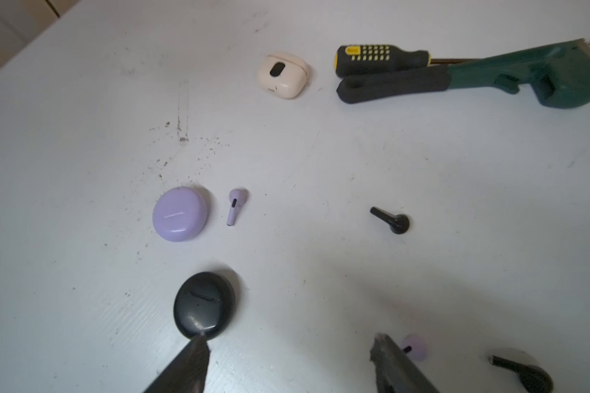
The estimated distance from the black-and-yellow screwdriver near <358, 59> to the cream charging case near <285, 71> is 7.3 cm.
The width across the cream charging case near <285, 71> works out to 5.2 cm.
